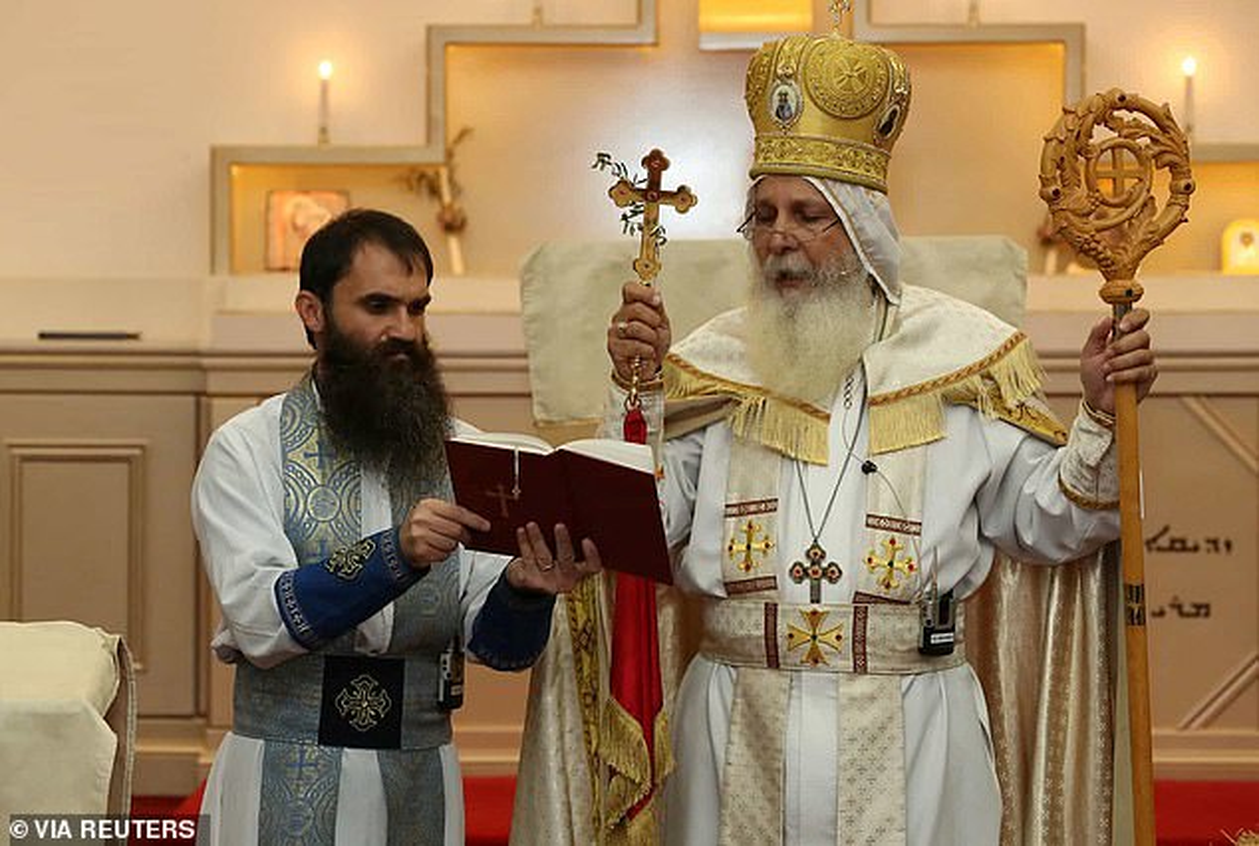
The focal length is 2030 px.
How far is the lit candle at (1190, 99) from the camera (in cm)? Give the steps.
Edges: (1189, 56), (1189, 139)
Actual span ≈ 30.4 cm
Span in the image = 139 - 56 = 83 px
Depth = focal length · actual span / span in the image = 2030 · 30.4 / 83 = 743.5 cm
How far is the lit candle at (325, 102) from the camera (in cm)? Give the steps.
Edges: (325, 60), (324, 145)
Actual span ≈ 31.5 cm
Span in the image = √((325 - 324)² + (145 - 60)²) = 85 px
Depth = focal length · actual span / span in the image = 2030 · 31.5 / 85 = 752.3 cm
